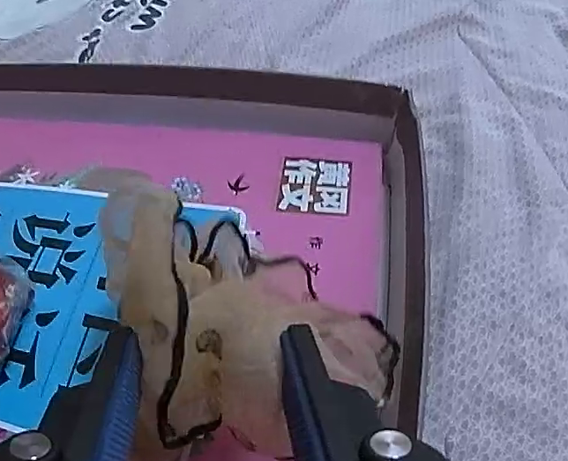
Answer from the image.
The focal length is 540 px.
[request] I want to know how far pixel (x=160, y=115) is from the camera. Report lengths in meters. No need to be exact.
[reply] 0.26 m
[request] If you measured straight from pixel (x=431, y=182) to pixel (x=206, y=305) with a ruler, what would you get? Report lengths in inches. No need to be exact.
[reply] 6 in
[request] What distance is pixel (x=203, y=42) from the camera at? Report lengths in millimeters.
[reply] 315 mm
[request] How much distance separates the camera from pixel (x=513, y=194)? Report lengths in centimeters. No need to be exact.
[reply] 24 cm
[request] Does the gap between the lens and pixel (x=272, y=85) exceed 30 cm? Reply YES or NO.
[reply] NO
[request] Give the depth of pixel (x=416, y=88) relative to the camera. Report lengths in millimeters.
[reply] 286 mm
